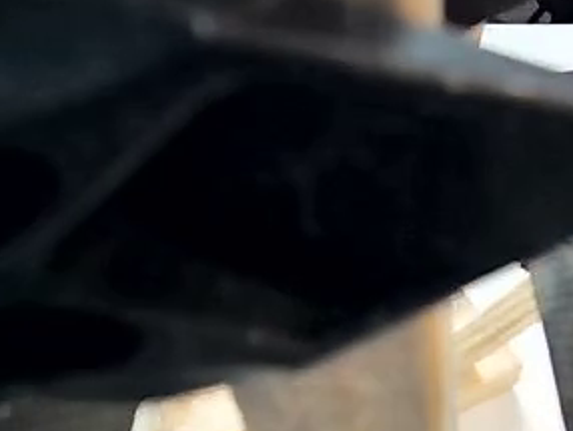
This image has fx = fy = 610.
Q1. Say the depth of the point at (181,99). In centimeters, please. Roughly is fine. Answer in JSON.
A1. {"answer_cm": 4}

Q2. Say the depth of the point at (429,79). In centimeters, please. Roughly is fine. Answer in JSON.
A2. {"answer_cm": 4}

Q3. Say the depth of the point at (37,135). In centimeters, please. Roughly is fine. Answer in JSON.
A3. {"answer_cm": 4}

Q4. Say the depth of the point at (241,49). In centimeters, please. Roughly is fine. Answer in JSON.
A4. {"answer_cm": 4}

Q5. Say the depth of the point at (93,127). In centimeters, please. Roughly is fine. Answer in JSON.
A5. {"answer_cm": 4}

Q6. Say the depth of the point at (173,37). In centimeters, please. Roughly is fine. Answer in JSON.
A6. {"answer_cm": 4}

